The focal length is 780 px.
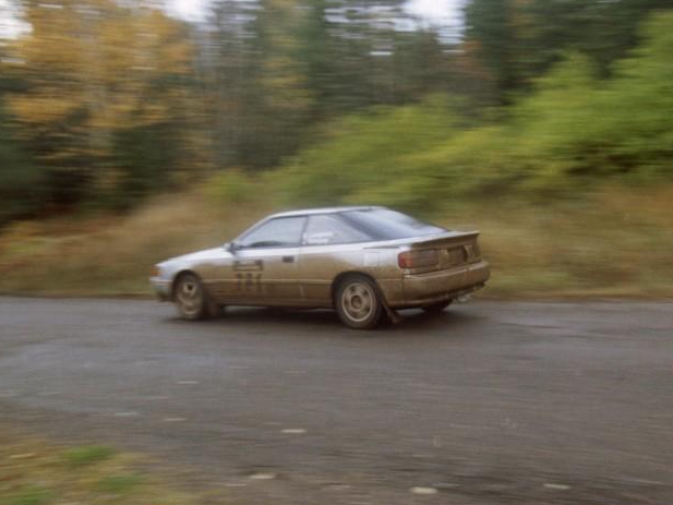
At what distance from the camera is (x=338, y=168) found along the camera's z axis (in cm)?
1857

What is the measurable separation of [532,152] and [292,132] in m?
11.0

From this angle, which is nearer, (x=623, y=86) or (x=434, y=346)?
(x=434, y=346)

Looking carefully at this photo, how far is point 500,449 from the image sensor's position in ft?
16.4

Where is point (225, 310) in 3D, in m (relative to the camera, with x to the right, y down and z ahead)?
(-1.71, 0.89, 11.99)

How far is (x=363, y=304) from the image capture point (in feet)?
30.6

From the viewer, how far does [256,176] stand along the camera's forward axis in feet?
76.0

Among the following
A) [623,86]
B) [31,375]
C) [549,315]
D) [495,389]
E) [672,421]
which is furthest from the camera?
[623,86]

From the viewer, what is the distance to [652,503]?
4.06 m

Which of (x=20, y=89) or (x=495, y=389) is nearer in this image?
(x=495, y=389)

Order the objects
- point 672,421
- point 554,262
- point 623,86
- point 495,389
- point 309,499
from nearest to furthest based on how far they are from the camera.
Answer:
1. point 309,499
2. point 672,421
3. point 495,389
4. point 554,262
5. point 623,86

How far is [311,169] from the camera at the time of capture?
62.8 feet

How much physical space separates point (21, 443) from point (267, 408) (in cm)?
183

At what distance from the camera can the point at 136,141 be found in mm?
24395

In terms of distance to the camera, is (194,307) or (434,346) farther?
(194,307)

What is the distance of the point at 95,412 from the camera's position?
21.2ft

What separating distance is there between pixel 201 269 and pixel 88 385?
12.1 ft

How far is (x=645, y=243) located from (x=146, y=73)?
55.0 feet

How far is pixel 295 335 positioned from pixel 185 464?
4.41 meters

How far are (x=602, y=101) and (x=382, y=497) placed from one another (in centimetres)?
1352

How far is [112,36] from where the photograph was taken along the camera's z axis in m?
23.3

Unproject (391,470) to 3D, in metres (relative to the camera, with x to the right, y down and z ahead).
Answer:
(0.33, 1.31, 4.72)

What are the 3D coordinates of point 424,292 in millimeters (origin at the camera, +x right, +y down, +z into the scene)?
(1007, 460, 8918)
